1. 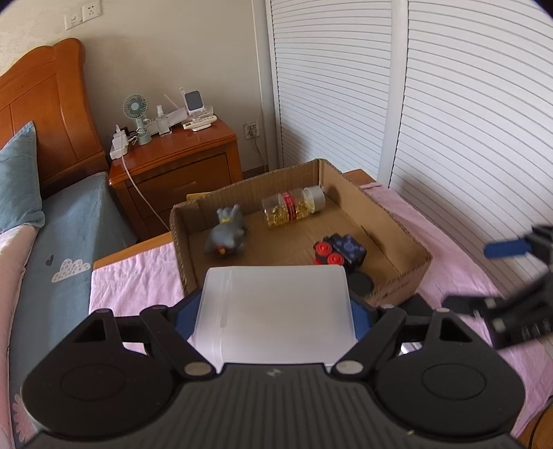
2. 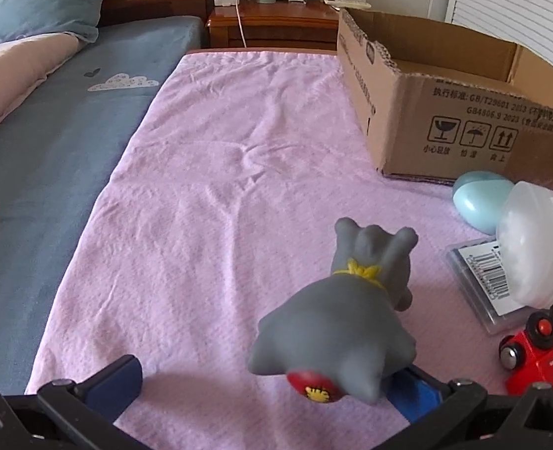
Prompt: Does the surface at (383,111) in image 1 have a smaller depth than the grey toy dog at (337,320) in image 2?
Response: no

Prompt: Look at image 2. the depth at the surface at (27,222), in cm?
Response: approximately 32.5 cm

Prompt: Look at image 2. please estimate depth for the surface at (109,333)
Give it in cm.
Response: approximately 15.5 cm

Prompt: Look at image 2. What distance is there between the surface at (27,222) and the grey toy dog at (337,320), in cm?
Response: approximately 35.1 cm

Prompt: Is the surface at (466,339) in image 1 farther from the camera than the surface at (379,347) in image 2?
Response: no

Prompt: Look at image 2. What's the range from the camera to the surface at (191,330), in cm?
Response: approximately 15.9 cm

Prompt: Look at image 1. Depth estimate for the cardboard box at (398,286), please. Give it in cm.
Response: approximately 23.0 cm

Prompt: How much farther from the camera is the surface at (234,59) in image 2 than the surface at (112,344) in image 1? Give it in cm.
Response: 34.4 cm

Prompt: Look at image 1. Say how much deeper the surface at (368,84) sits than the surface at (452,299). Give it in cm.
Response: approximately 46.8 cm

